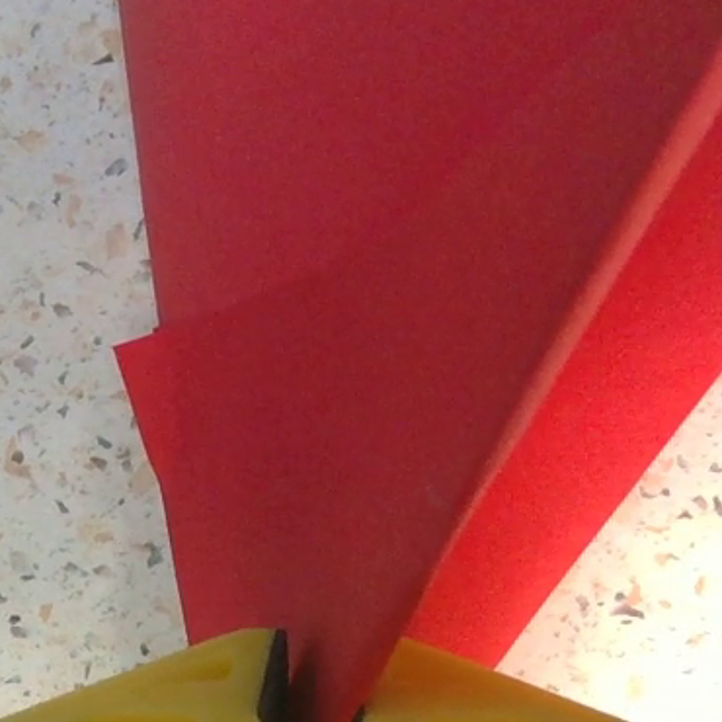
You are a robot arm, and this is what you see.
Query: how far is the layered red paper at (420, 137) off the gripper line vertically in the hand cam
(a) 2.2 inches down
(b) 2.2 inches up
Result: b
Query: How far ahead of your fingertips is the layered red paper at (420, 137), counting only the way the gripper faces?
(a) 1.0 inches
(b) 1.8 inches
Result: b
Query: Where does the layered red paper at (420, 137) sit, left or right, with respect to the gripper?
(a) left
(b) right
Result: b
